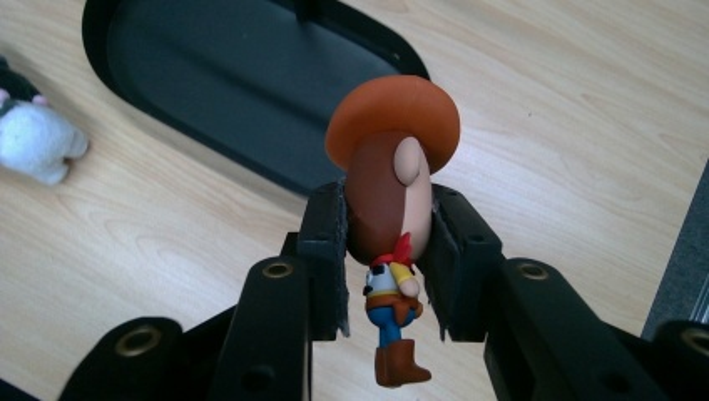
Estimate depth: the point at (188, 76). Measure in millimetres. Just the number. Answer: 312
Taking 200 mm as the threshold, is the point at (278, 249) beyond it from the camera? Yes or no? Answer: Yes.
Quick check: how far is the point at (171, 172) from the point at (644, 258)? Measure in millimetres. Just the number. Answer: 402
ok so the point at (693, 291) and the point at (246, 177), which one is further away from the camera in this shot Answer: point at (693, 291)
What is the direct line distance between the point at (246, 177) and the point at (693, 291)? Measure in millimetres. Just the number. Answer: 1192
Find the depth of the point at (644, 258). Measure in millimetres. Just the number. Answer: 302
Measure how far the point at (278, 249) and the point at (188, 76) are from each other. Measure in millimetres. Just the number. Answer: 169
